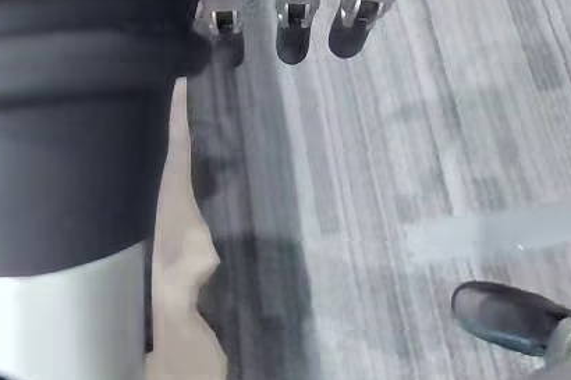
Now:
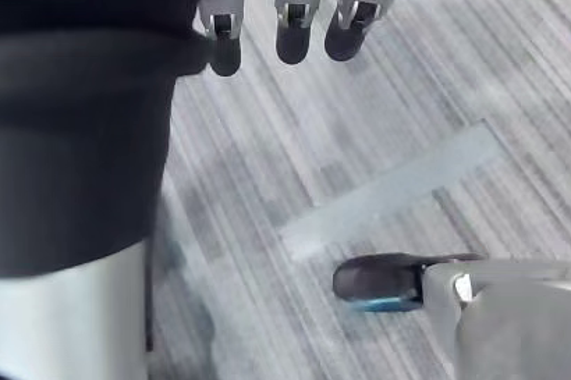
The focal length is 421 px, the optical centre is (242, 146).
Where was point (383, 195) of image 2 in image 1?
[537, 228]
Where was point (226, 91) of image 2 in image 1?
[387, 71]
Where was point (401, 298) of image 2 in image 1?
[531, 342]
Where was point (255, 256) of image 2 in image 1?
[372, 244]
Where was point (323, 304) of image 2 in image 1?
[434, 315]
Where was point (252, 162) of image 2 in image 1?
[395, 150]
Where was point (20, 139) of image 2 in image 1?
on the gripper
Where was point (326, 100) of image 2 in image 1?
[499, 110]
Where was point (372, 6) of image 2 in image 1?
on the gripper
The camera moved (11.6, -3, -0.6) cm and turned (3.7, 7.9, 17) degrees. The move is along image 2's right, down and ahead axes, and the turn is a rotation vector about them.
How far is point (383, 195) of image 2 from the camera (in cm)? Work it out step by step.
In image 1: (537, 228)
Lens distortion: small
Without the rotation = (537, 228) rotated by (-3.7, -7.9, -17) degrees = (474, 173)
Parallax in x = 474 - 383 = 91 px
Pixels from centre = 474 - 242 = 232 px
Depth = (focal length * move right - pixels from centre * move ahead) / parallax = (421 * 11.6 - 232 * (-0.6)) / 91 = (4883.6 - (-139.2)) / 91 = 5022.8 / 91 = 55.2 cm
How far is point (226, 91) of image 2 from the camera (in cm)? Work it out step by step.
In image 1: (387, 71)
Lens distortion: small
Without the rotation = (387, 71) rotated by (-3.7, -7.9, -17) degrees = (301, 71)
Parallax in x = 301 - 226 = 75 px
Pixels from centre = 301 - 242 = 59 px
Depth = (focal length * move right - pixels from centre * move ahead) / parallax = (421 * 11.6 - 59 * (-0.6)) / 75 = (4883.6 - (-35.4)) / 75 = 4919 / 75 = 65.6 cm
